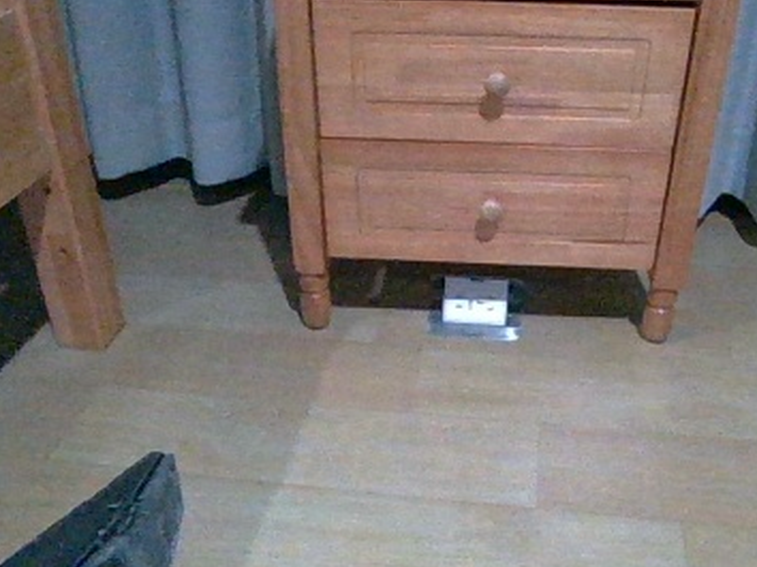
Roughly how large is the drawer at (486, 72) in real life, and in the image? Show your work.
Physical size ≈ 36.6 cm
Endpoints: (317, 67), (682, 79)
Size in the image = √((682 - 317)² + (79 - 67)²) = 365 px
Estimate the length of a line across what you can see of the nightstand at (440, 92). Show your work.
Physical size ≈ 43.9 cm
Endpoints: (281, 86), (717, 105)
Size in the image = √((717 - 281)² + (105 - 86)²) = 436 px
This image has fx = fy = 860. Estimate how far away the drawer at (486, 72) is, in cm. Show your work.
Distance = focal length · physical size / size in the image = 860 · 36.6 / 365 = 86.2 cm
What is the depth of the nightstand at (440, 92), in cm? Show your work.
Distance = focal length · physical size / size in the image = 860 · 43.9 / 436 = 86.6 cm
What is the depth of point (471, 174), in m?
0.910
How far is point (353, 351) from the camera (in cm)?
102.1
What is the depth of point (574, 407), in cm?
93.5
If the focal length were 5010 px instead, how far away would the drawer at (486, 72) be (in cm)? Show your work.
Distance = focal length · physical size / size in the image = 5010 · 36.6 / 365 = 502.4 cm
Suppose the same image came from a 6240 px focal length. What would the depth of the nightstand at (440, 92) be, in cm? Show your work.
Distance = focal length · physical size / size in the image = 6240 · 43.9 / 436 = 628.3 cm
